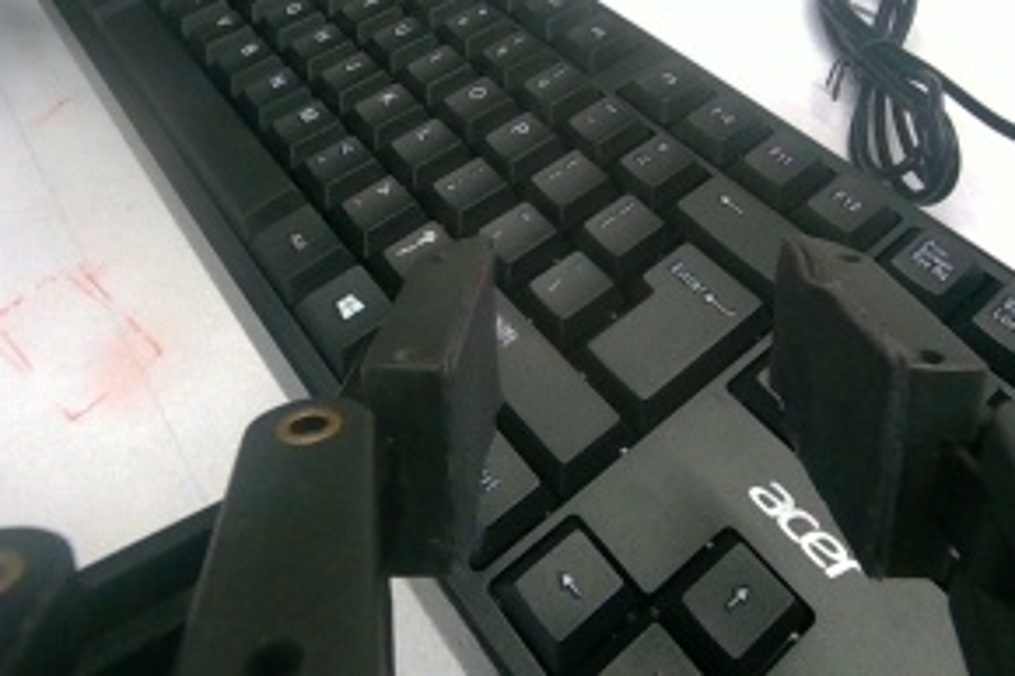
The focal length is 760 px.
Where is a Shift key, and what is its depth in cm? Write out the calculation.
Pixel: (698, 320)
Endpoints: (645, 301), (708, 376)
Span in the image = sqrt((708 - 645)**2 + (376 - 301)**2) = 98 px
True span ~ 1.9 cm
Depth = focal length * true span / span in the image = 760 * 1.9 / 98 = 14.7 cm
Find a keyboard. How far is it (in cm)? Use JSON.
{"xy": [393, 99], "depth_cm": 19.7}
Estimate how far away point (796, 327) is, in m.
0.095
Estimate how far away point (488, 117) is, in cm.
19.1
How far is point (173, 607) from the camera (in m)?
0.063
